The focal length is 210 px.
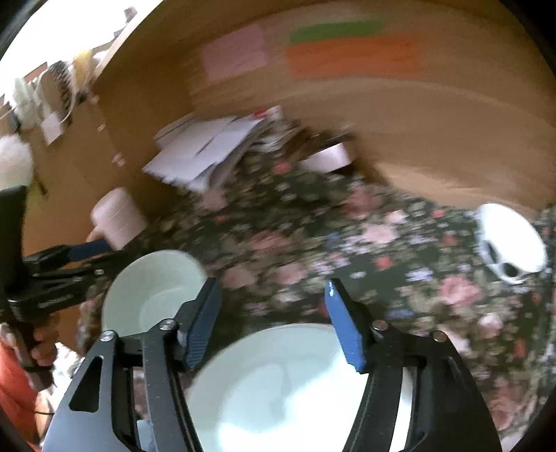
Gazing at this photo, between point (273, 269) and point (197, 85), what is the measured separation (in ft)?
1.359

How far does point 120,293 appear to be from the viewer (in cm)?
21.9

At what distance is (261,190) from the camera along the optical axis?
30.6cm

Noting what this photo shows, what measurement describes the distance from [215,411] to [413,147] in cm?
41.9

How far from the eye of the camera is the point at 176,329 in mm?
72

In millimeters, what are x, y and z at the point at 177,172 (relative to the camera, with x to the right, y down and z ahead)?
(-135, -82, 276)

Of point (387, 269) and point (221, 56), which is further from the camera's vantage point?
point (221, 56)

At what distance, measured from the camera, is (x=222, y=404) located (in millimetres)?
146

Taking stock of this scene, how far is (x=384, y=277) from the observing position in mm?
225

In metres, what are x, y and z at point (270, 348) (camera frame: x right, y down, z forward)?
(-0.002, 0.108, 0.175)

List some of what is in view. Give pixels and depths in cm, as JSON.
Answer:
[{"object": "pale cup", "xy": [328, 156], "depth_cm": 28.5}]

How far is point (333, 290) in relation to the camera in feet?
0.333

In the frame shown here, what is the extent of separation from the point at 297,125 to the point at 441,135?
0.241m

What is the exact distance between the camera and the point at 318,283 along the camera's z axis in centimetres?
24.7

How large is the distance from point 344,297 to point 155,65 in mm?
520

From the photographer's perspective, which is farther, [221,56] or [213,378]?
[221,56]

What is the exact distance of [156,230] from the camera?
34.5 cm

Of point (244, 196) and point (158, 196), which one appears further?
point (158, 196)
